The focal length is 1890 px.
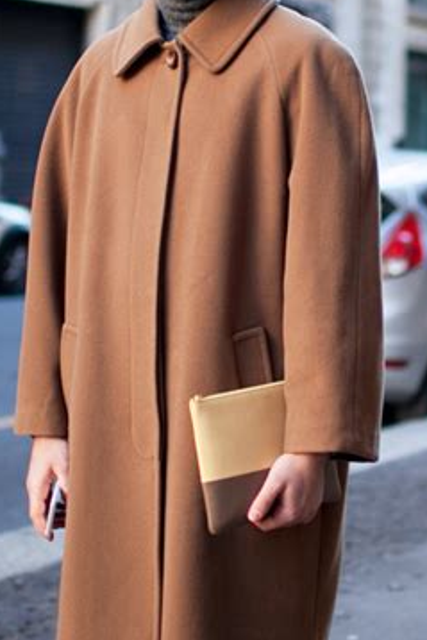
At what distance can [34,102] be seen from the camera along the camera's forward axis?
95.6ft

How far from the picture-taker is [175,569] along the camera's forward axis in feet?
10.0

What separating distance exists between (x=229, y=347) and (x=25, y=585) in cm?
322

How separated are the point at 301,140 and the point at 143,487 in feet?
2.05

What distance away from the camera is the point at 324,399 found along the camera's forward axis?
9.88 feet

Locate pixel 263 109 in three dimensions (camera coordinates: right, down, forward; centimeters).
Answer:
(8, -34, 308)

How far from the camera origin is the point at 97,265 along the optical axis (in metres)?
3.20

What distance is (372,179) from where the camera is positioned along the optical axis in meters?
3.14

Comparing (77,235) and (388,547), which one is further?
(388,547)

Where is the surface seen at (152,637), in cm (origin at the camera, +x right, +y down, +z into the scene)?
(-10, 52, 309)

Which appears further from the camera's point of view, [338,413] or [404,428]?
[404,428]

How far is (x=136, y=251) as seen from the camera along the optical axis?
10.3 feet

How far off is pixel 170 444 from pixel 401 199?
7.22 metres

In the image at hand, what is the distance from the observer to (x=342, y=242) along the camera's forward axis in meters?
3.04

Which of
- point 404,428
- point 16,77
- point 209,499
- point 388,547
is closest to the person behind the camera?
point 209,499

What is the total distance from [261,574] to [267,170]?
66 cm

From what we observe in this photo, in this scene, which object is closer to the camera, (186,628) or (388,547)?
(186,628)

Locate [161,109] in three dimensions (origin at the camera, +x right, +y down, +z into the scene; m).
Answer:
(-0.09, -0.35, 3.14)

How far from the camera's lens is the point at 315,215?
3033mm

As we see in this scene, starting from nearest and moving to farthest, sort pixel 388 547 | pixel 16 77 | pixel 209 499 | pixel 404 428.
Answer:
1. pixel 209 499
2. pixel 388 547
3. pixel 404 428
4. pixel 16 77

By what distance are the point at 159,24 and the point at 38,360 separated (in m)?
0.62

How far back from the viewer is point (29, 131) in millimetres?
29071

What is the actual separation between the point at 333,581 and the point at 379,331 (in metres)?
0.46
